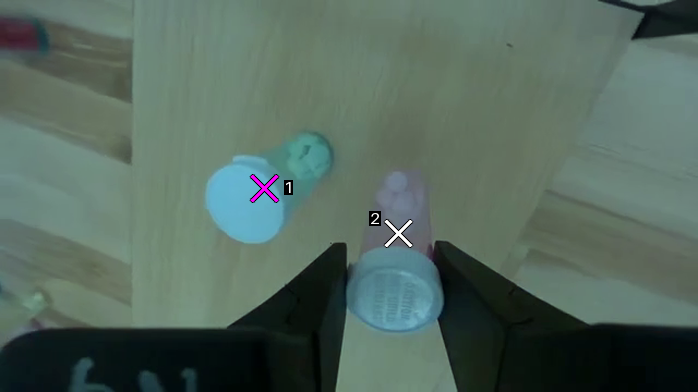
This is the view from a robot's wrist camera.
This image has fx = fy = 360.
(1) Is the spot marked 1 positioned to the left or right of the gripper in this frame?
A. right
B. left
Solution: B. left
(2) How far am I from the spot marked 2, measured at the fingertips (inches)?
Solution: 0.5 inches
